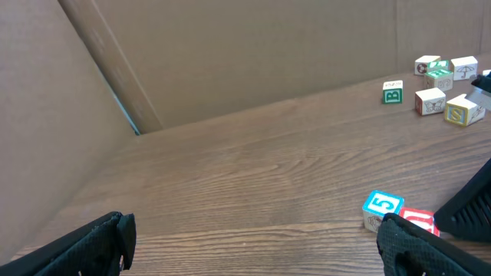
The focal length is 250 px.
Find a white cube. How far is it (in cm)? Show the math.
Pixel: (382, 203)
Endpoints: (368, 229), (390, 194)
Span in the image = sqrt((390 - 368)^2 + (229 - 194)^2) = 41 px
Real span: about 4.3 cm
Depth = focal length * real span / span in the image = 250 * 4.3 / 41 = 26.2 cm
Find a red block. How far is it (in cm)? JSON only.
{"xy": [420, 217], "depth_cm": 22.0}
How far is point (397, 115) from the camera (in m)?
0.413
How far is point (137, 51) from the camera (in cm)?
67.2
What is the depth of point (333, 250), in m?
0.254
